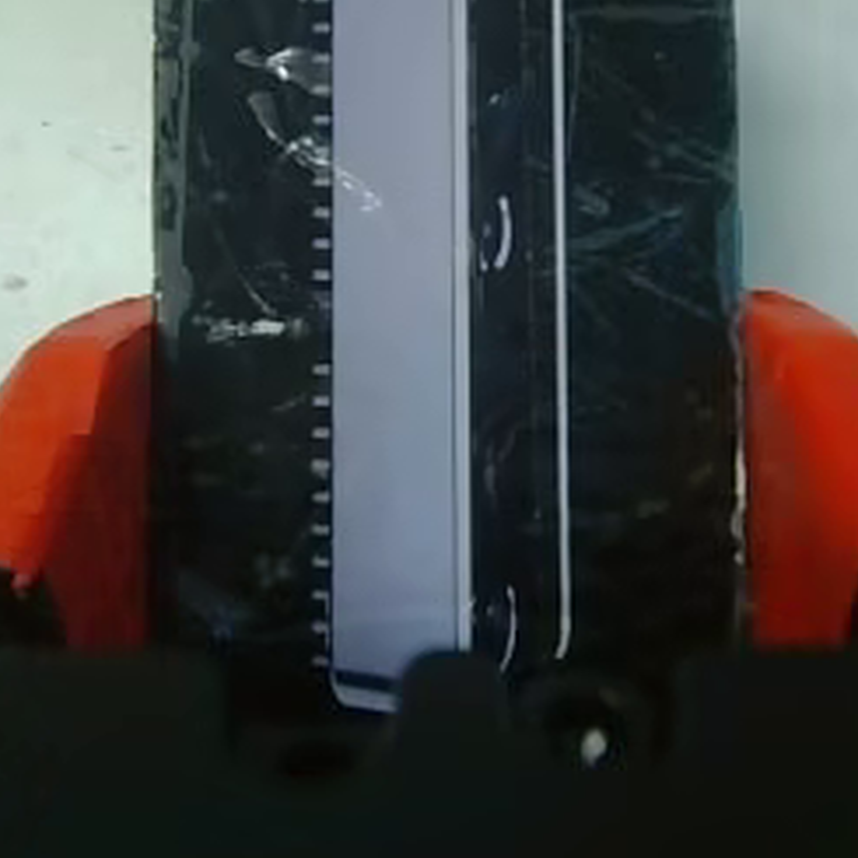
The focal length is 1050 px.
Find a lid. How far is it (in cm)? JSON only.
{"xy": [443, 204], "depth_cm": 11.0}
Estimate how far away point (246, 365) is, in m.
0.110
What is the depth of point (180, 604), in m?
0.108
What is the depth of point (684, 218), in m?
0.110
